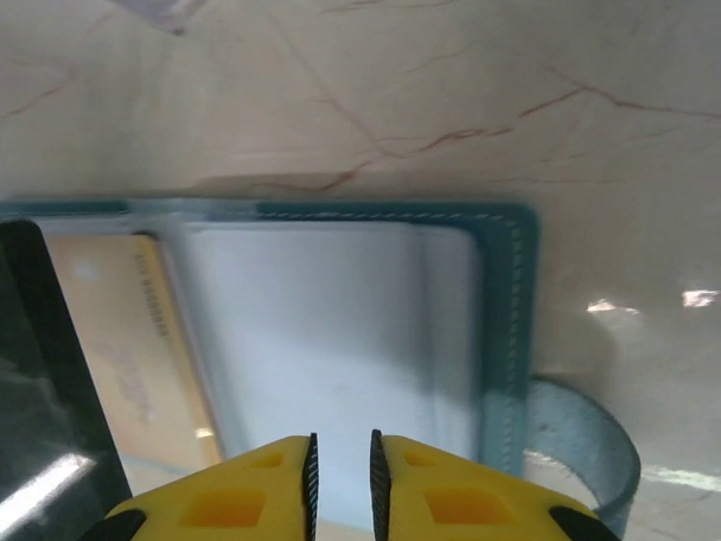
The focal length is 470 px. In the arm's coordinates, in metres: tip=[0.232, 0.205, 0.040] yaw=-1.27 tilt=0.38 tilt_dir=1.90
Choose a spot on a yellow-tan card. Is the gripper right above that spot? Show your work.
Yellow-tan card: at (129, 355)
Going straight down, the gripper lands at: (383, 380)
Offset right in the picture ≈ -0.079 m
Offset up in the picture ≈ -0.009 m (measured parallel to the ground, though from here the point appears above the landing spot)
Picture right, in the arm's axes = (cos(yaw), sin(yaw)) = (cos(-1.27), sin(-1.27)) = (0.296, -0.955)
Picture up, in the arm's axes = (-sin(yaw), cos(yaw)) = (0.955, 0.296)
Move = offset right × picture right + offset up × picture up = -0.079 × (0.296, -0.955) + (-0.009) × (0.955, 0.296) = (-0.032, 0.073) m
New position = tip + move = (0.232, 0.205) + (-0.032, 0.073) = (0.200, 0.278) m
Length of the move = √((-0.032)² + 0.073²) = 0.080 m
Lined up (within 0.02 m)? 0.080 ≥ 0.02, so no
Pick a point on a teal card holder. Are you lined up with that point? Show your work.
Teal card holder: at (502, 319)
Going straight down, the gripper lands at: (383, 380)
Offset right in the picture ≈ 0.025 m
Offset up in the picture ≈ 0.022 m
Picture right, in the arm's axes = (cos(yaw), sin(yaw)) = (cos(-1.27), sin(-1.27)) = (0.296, -0.955)
Picture up, in the arm's axes = (-sin(yaw), cos(yaw)) = (0.955, 0.296)
Move = offset right × picture right + offset up × picture up = 0.025 × (0.296, -0.955) + 0.022 × (0.955, 0.296) = (0.028, -0.017) m
New position = tip + move = (0.232, 0.205) + (0.028, -0.017) = (0.260, 0.188) m
Length of the move = √(0.028² + (-0.017)²) = 0.033 m
Lined up (within 0.02 m)? 0.033 ≥ 0.02, so no
